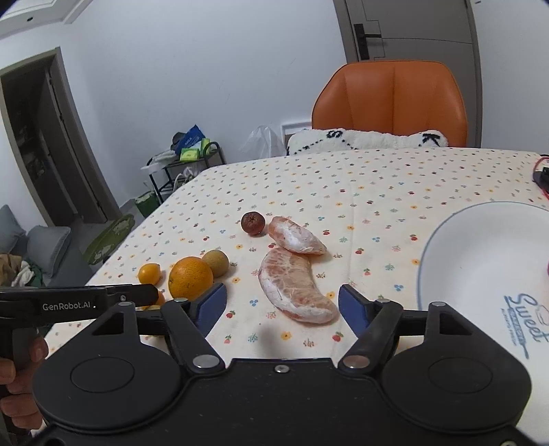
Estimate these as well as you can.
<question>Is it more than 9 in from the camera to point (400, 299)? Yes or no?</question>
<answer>no</answer>
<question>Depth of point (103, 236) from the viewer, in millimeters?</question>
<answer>~2139 mm</answer>
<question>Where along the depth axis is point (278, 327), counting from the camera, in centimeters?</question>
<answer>~18.1 cm</answer>
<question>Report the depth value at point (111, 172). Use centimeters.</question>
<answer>~224.4 cm</answer>
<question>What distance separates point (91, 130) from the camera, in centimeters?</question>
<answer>~193.5 cm</answer>
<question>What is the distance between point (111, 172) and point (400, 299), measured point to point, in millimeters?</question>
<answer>~2884 mm</answer>
